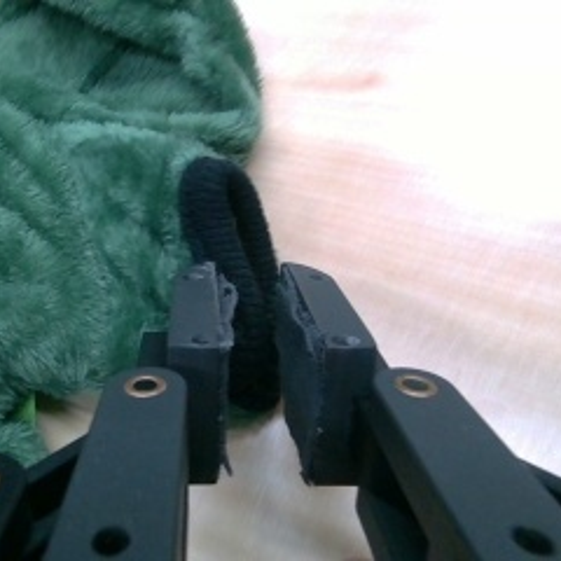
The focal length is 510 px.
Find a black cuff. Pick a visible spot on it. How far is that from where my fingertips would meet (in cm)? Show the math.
Where the fingertips would meet: pixel (249, 319), depth: about 11.2 cm
Black cuff: pixel (237, 251), depth: about 10.2 cm
Forward = object depth - fingertip depth = 10.2 - 11.2 = -1.0 cm
Right of the fingertips: about -0.3 cm
Down from the fingertips: about -1.4 cm
Straight-line distance = sqrt(forward^2 + right^2 + down^2) = sqrt((-1.0)^2 + (-0.3)^2 + (-1.4)^2) = 1.7 cm
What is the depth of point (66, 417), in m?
0.11
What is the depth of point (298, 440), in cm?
8.3
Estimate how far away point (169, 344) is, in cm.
7.4
